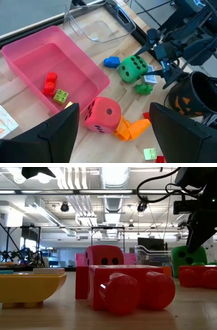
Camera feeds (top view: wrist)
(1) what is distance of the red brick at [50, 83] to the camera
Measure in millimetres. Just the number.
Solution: 395
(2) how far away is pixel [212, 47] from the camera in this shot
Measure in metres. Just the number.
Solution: 0.380
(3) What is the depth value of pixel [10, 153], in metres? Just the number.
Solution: 0.037
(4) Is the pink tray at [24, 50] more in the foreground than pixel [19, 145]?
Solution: no
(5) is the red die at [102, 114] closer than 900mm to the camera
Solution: yes
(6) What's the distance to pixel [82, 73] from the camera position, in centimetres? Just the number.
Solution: 50.2
